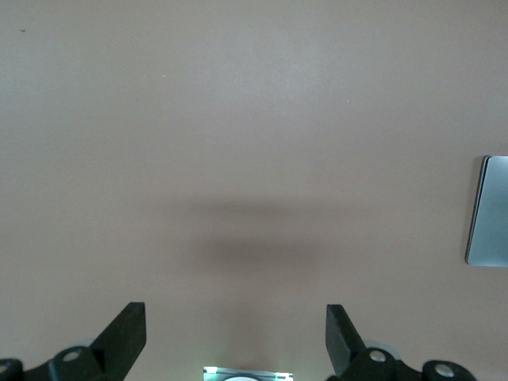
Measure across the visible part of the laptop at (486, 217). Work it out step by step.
True size ~ 21.0 cm
Edge pixels: (486, 156), (486, 266)
Size in pixels = 266 - 156 = 110 px
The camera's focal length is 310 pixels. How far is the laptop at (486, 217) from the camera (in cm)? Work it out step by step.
Distance = focal length * true size / size in pixels = 310 * 21.0 / 110 = 59.2 cm
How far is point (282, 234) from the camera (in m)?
0.592
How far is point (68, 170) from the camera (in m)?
0.588
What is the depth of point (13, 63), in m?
0.552
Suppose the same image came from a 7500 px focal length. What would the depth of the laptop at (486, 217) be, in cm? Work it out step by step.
Distance = focal length * true size / size in pixels = 7500 * 21.0 / 110 = 1431.8 cm
